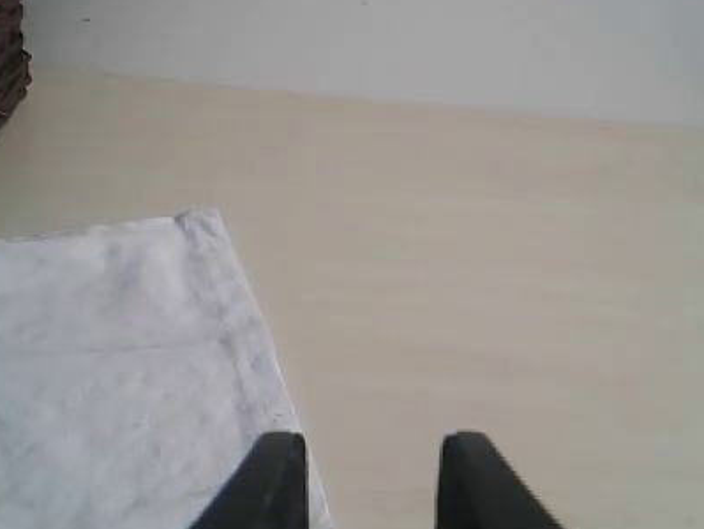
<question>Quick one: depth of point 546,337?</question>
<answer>About 46.2 cm from the camera.</answer>
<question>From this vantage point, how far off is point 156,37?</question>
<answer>Looks like 66.2 cm.</answer>
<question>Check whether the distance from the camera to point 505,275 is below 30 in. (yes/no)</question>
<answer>Yes</answer>
